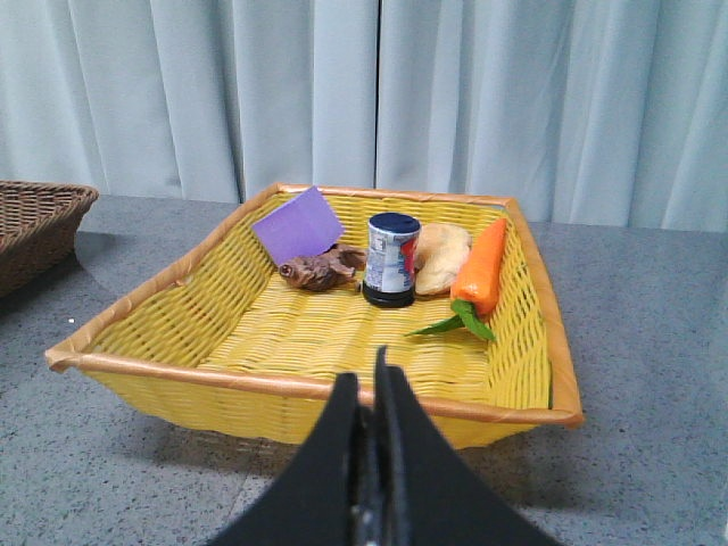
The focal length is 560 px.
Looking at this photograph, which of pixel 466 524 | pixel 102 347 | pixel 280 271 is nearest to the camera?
pixel 466 524

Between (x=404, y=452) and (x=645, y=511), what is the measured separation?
312 mm

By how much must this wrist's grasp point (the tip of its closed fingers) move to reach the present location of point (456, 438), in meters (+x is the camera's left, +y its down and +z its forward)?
(-0.050, 0.067, 0.195)

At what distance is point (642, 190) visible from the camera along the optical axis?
0.74 metres

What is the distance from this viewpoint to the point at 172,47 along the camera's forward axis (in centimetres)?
72.6

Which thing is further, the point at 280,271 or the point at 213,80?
the point at 213,80

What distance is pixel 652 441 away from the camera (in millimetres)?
377

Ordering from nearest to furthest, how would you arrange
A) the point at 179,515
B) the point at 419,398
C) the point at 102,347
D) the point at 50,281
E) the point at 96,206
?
the point at 419,398 < the point at 179,515 < the point at 102,347 < the point at 50,281 < the point at 96,206

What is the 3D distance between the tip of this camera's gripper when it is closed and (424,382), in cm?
30.3

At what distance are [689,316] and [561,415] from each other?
0.33 meters

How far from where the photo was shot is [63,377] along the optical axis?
1.413 feet

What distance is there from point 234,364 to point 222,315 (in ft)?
0.19

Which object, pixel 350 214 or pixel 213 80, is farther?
pixel 213 80

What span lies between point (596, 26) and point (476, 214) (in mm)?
271

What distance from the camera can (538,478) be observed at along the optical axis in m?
0.34

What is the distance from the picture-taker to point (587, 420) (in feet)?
1.30

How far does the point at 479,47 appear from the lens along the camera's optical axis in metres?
0.69

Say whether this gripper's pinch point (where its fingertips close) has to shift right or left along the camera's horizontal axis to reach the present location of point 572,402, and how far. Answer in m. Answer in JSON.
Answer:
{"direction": "right", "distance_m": 0.107}

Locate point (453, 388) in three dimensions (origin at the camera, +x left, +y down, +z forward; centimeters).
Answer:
(-6.7, 9.3, 40.6)

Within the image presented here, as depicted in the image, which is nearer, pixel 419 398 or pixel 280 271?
pixel 419 398

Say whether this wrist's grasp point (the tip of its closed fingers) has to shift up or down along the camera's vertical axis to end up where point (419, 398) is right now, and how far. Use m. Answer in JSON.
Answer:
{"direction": "down", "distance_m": 0.040}

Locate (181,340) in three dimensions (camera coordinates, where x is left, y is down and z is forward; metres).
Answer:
(0.133, 0.060, 0.418)

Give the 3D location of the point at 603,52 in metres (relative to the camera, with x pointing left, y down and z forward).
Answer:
(-0.282, -0.240, 0.656)

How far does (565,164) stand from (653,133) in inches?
4.23

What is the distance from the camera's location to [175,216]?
2.489 feet

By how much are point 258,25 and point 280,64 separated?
52 millimetres

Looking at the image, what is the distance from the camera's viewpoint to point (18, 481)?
33.6 centimetres
